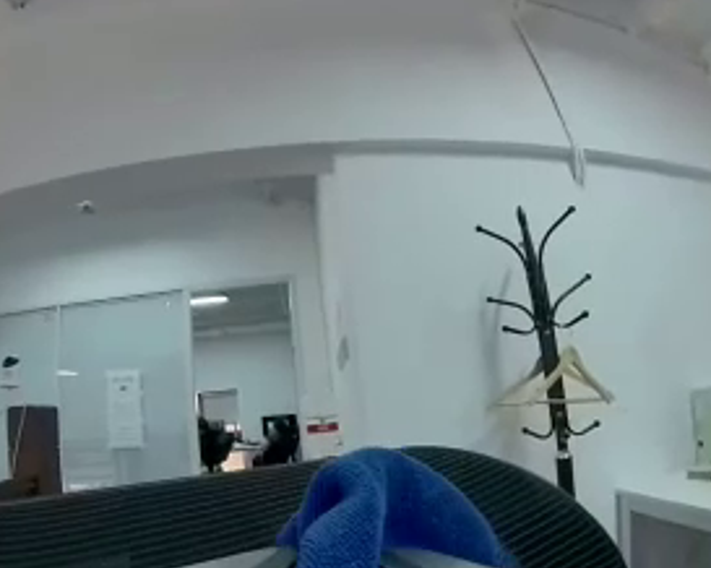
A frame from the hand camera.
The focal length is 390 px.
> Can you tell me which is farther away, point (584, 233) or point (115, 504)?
point (584, 233)
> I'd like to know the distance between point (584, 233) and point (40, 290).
409 cm
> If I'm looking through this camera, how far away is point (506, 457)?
120 cm
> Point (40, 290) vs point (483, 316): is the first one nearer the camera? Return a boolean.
false
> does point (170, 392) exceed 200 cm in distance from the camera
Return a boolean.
true
